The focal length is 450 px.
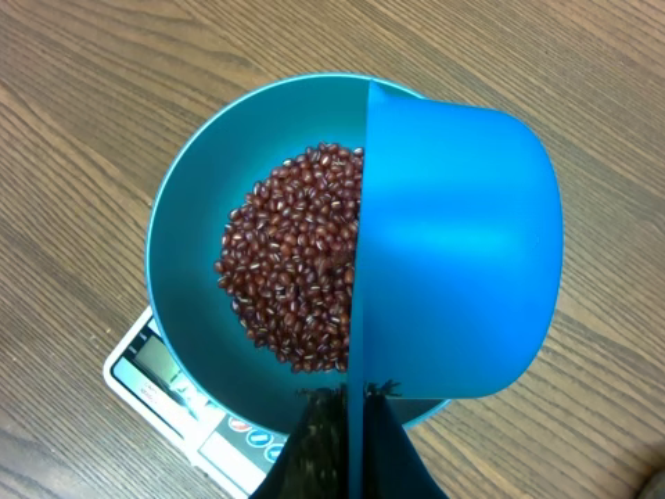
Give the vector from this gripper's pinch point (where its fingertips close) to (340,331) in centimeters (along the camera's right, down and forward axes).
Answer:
(-0.1, 1.0, 14.7)

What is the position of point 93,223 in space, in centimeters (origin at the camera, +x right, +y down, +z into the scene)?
(-16.0, -1.7, 31.2)

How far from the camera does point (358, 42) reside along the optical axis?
1.060 ft

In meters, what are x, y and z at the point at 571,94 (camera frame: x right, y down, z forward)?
(0.172, -0.111, 0.312)

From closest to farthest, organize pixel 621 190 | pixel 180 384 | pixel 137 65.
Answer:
pixel 180 384, pixel 621 190, pixel 137 65

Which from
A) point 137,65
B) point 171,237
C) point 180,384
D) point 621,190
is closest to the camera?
point 171,237

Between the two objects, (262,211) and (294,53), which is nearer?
(262,211)

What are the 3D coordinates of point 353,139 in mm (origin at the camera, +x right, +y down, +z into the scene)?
(12, -62, 252)

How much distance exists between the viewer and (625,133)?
306mm

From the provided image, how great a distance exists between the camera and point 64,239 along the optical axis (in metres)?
0.31

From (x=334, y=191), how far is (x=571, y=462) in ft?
0.75

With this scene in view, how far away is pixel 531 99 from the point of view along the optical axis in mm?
313

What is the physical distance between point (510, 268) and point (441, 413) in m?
0.21

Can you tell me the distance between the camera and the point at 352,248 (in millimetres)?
245

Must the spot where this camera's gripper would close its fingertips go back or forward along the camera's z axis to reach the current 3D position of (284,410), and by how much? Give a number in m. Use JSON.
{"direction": "forward", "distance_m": 0.116}

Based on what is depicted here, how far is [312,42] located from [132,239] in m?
0.19

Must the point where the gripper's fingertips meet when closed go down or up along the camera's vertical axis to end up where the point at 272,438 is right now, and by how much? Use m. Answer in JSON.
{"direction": "down", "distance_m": 0.078}

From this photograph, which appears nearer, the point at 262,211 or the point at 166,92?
the point at 262,211

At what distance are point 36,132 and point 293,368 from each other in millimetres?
247

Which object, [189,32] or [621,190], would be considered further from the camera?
[189,32]

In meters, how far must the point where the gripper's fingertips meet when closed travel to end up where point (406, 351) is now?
0.02

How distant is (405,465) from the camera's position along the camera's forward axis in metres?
0.06

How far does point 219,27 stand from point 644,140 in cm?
31.6

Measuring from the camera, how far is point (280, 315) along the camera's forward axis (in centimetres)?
24.4

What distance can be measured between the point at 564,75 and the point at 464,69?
0.240ft

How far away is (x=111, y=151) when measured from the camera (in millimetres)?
318

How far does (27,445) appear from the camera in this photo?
0.29 meters
